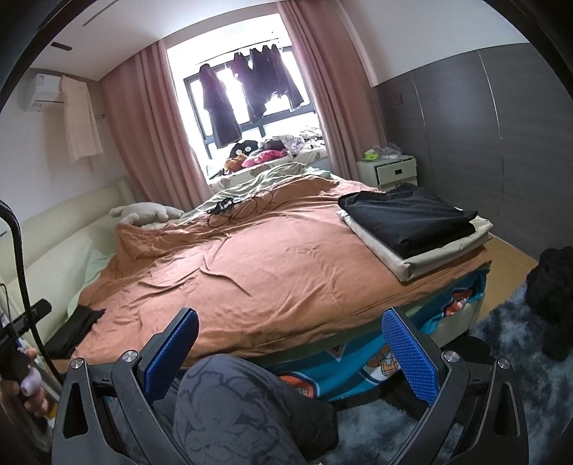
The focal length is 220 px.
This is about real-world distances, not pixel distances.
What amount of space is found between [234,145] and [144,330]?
2.351 m

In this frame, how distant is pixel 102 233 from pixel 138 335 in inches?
51.03

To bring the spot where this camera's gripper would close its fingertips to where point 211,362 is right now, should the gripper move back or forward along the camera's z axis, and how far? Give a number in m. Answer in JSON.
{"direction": "forward", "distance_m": 0.131}

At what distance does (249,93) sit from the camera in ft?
6.087

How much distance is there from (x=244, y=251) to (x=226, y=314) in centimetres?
34.0

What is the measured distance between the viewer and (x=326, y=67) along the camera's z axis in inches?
57.82

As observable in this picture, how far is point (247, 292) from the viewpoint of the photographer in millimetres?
518

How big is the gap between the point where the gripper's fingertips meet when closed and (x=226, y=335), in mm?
335

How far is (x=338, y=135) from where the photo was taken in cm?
173.7

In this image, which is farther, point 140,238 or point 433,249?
point 140,238

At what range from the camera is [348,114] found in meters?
1.659

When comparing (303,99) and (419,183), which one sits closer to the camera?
(419,183)

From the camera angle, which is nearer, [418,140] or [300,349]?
[300,349]

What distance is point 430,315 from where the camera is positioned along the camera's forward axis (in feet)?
1.451

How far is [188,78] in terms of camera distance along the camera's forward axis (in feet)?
6.869

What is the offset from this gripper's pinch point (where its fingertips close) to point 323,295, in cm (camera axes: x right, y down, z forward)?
(6.8, 6.4, 30.5)

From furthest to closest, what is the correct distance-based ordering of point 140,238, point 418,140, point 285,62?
point 285,62 → point 418,140 → point 140,238

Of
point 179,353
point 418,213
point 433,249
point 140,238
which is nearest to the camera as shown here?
point 179,353

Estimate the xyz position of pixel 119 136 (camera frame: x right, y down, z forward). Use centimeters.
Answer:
(-162.5, -104.3, 145.3)

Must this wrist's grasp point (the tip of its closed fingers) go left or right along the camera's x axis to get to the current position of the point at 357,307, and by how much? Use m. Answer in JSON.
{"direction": "right", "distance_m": 0.128}

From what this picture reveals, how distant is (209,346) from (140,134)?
6.754ft

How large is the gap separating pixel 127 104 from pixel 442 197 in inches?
112.71

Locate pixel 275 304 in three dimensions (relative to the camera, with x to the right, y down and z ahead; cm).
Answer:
(-3.0, 12.3, 45.0)

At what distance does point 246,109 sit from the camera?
7.357 ft

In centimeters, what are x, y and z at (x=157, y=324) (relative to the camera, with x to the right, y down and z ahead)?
(-35.8, 21.5, 49.8)

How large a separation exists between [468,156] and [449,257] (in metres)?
1.126

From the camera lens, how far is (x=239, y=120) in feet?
7.565
